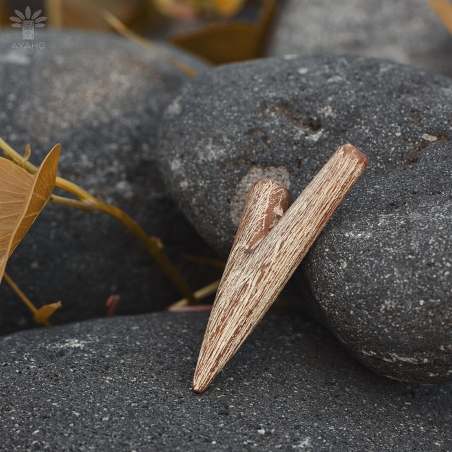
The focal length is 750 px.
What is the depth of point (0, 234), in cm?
22.3
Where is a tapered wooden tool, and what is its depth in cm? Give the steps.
Pixel: (269, 254)
Opposite edges: (192, 386), (347, 144)
Apparent size = √((347 - 192)² + (386 - 144)²) = 287 px
Real size ≈ 8.7 cm
Depth = focal length × real size / apparent size = 750 × 8.7 / 287 = 22.7 cm
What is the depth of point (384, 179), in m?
0.243
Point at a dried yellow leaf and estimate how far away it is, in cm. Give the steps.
Pixel: (46, 312)
Opposite edges: (34, 320), (61, 301)
Apparent size = √((61 - 34)² + (320 - 301)²) = 33 px
Real size ≈ 1.1 cm
Depth = focal length × real size / apparent size = 750 × 1.1 / 33 = 25.0 cm
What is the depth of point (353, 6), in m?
0.353
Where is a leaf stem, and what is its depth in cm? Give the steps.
Pixel: (22, 296)
Opposite edges: (3, 274), (48, 326)
Apparent size = √((48 - 3)² + (326 - 274)²) = 69 px
Real size ≈ 2.4 cm
Depth = focal length × real size / apparent size = 750 × 2.4 / 69 = 26.1 cm
